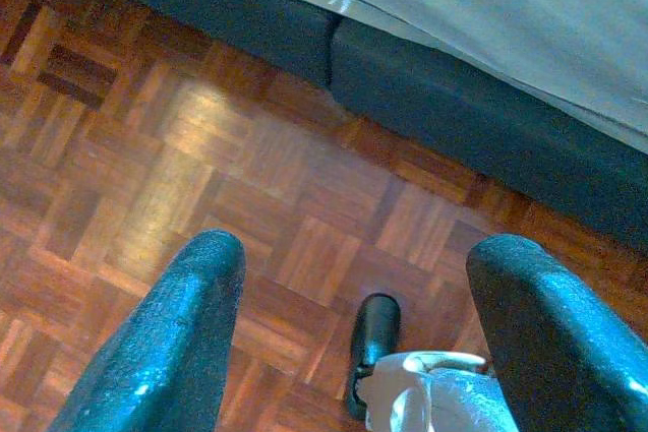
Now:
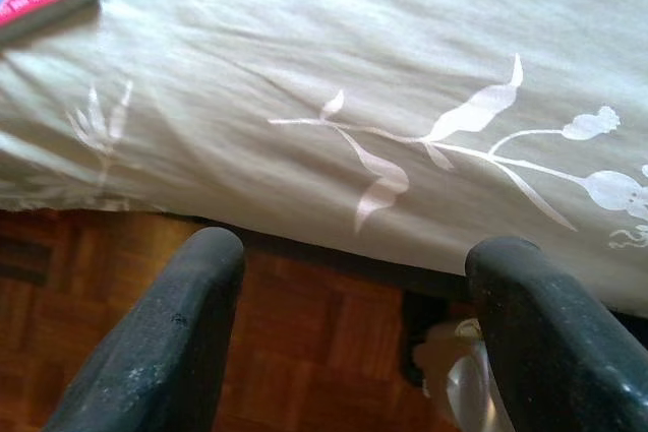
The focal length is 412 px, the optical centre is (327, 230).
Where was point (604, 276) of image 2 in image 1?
out of view
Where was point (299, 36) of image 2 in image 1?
out of view
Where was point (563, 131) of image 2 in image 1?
out of view
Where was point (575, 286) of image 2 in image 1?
on the gripper
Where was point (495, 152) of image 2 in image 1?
out of view
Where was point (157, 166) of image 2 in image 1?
out of view
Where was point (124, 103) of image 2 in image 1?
out of view
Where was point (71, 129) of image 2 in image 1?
out of view
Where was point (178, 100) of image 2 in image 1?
out of view
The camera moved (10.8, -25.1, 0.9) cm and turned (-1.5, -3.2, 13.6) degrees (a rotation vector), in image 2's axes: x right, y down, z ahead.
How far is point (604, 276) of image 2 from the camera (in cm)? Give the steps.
Match in image 1: out of view, so can't triangulate
Estimated depth ≈ 22.1 cm
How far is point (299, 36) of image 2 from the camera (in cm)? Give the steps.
Match in image 1: out of view, so can't triangulate
Estimated depth ≈ 22.4 cm
